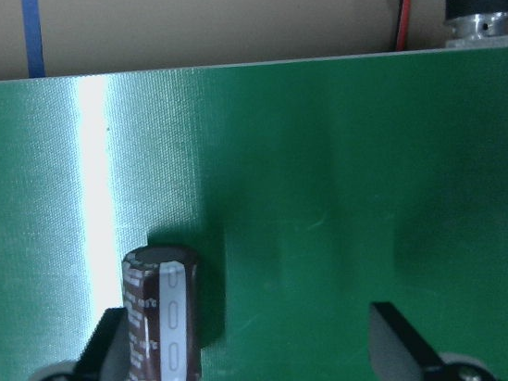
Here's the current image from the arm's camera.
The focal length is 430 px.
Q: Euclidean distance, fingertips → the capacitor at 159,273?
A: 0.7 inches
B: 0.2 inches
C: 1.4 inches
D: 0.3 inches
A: C
